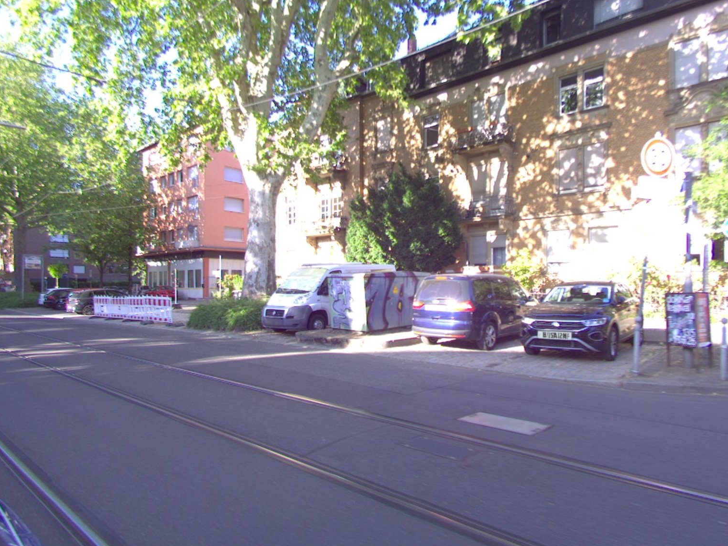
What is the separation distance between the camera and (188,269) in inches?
1839

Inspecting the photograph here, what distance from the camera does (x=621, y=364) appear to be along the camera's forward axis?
28.7 feet

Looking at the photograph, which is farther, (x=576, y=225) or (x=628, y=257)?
(x=576, y=225)

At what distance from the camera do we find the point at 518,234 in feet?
75.7

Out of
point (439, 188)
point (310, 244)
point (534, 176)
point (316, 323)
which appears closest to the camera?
point (316, 323)

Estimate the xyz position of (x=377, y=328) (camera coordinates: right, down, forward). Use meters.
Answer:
(0.38, 1.42, 12.56)

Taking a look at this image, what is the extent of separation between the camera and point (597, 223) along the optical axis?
20467 millimetres

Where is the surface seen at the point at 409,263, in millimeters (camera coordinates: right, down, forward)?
(2156, -443, 22345)

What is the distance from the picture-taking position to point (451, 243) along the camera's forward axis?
2324 centimetres

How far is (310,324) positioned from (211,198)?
3417 centimetres

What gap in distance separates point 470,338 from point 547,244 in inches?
544

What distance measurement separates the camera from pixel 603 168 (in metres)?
20.4

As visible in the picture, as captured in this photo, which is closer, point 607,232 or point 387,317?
point 387,317

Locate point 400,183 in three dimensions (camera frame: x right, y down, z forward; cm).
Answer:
(192, -453, 2498)

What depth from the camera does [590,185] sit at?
20894 mm

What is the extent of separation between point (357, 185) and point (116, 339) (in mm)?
18630

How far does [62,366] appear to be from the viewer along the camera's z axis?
9676mm

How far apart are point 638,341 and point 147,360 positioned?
1102cm

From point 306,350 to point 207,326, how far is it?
6061mm

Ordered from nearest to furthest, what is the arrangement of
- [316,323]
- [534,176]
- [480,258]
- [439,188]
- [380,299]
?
[380,299] < [316,323] < [534,176] < [480,258] < [439,188]

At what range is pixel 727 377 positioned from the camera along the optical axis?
7.00 metres

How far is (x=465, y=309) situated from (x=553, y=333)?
1943 mm
